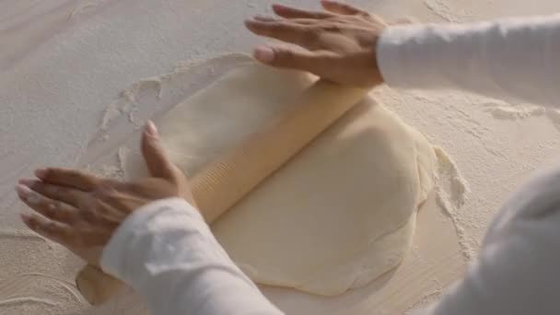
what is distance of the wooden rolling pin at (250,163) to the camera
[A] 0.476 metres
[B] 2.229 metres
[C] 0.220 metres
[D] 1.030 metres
[D] 1.030 metres
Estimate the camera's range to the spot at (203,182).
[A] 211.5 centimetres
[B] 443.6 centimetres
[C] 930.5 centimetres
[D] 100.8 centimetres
[D] 100.8 centimetres
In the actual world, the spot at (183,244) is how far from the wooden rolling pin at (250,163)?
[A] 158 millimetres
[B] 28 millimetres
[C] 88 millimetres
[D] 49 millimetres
[A] 158 millimetres
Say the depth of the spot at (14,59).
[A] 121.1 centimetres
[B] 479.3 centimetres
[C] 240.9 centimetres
[A] 121.1 centimetres
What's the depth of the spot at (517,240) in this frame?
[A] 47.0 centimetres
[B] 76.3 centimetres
[B] 76.3 centimetres
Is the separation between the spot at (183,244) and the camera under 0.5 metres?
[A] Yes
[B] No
[B] No
